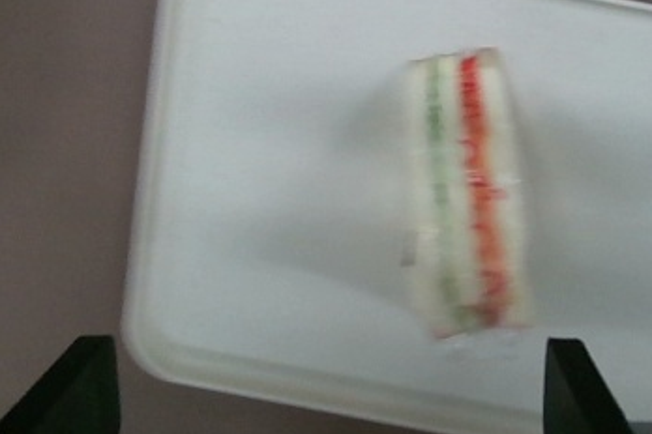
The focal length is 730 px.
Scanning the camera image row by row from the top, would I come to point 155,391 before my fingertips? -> No.
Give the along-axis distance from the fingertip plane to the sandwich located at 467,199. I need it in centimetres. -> The approach-axis offset between the TCP and the sandwich located at 467,199 is 17.7 centimetres.
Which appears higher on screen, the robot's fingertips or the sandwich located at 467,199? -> In the photo, the sandwich located at 467,199 appears higher than the robot's fingertips.
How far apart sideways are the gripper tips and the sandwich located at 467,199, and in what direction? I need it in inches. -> The left-right offset of the sandwich located at 467,199 with respect to the end effector is 1.9 inches right.
